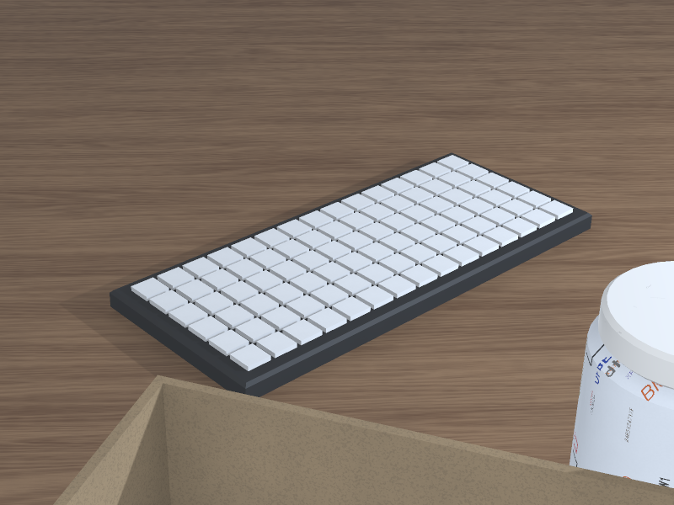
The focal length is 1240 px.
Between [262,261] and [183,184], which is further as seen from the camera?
[183,184]

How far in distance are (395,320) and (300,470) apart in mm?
260

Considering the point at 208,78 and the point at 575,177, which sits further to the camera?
the point at 208,78

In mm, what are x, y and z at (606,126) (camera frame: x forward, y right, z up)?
(1000, 217, 101)

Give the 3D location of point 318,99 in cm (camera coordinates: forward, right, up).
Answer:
(103.9, -1.6, 12.8)

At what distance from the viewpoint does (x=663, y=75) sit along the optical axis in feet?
3.609

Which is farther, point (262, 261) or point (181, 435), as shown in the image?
point (262, 261)

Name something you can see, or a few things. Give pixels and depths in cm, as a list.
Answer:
- keyboard [345,272]: 76.1 cm

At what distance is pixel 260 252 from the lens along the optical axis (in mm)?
780

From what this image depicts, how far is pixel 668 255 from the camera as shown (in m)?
0.820

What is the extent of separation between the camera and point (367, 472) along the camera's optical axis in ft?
1.544

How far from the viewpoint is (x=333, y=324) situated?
0.710 metres

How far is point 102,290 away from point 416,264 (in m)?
0.196

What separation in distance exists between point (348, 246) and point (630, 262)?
186mm

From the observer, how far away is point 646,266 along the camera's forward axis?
1.711 ft

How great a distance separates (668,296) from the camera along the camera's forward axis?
0.501 metres

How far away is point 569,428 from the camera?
65.7 centimetres

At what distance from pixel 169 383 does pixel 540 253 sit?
390mm
